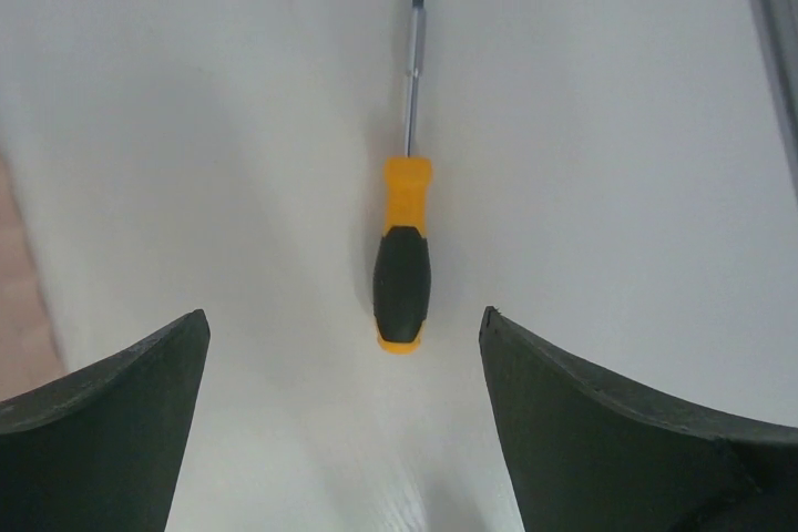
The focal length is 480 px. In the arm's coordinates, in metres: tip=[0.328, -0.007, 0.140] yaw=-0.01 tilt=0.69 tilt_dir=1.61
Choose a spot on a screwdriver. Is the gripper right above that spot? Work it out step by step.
Screwdriver: pixel (401, 265)
Where the gripper would land: (355, 248)
Error right in the image ≈ 0.025 m
Error up in the image ≈ -0.004 m
Image right, in the arm's axes = (cos(yaw), sin(yaw)) = (cos(-0.01), sin(-0.01)) = (1.000, -0.010)
Image up, in the arm's axes = (-sin(yaw), cos(yaw)) = (0.010, 1.000)
Move = error right × image right + error up × image up = 0.025 × (1.000, -0.010) + (-0.004) × (0.010, 1.000) = (0.025, -0.004) m
New position = tip + move = (0.328, -0.007) + (0.025, -0.004) = (0.353, -0.011) m
Distance to move = √(0.025² + (-0.004)²) = 0.025 m
Lined up (within 0.02 m)? 0.025 ≥ 0.02, so no
